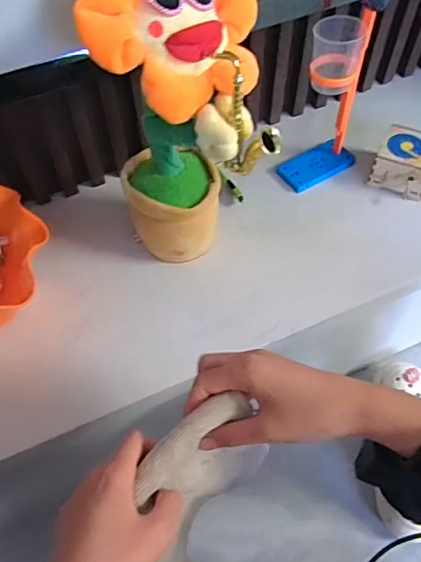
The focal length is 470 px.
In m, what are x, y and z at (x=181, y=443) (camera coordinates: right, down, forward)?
(-0.020, 0.110, 0.316)

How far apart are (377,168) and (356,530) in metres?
0.517

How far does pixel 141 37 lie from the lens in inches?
14.04

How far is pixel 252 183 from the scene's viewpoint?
64.9cm

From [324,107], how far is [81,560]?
0.687m

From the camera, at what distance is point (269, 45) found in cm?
62.2

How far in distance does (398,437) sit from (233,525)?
0.510 metres

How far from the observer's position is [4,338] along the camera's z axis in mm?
535

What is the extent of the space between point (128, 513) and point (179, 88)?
307mm

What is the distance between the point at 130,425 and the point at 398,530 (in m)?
0.414

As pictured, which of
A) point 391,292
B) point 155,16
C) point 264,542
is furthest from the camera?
point 264,542

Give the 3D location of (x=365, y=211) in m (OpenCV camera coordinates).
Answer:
(0.201, -0.090, 0.628)

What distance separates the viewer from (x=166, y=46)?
36.1cm

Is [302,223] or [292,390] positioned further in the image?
[302,223]

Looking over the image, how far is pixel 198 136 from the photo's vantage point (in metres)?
0.411

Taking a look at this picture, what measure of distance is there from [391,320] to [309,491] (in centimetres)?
30.1

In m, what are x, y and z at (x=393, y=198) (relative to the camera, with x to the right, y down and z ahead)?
(0.238, -0.107, 0.631)

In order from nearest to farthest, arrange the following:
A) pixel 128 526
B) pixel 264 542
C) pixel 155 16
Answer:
pixel 128 526
pixel 155 16
pixel 264 542

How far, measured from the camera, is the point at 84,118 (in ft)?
1.932

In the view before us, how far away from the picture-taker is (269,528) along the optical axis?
0.713 metres

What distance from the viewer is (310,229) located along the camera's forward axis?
24.43 inches

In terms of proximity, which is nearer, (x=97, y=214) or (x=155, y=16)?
(x=155, y=16)

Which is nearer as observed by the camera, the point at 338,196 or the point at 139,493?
the point at 139,493
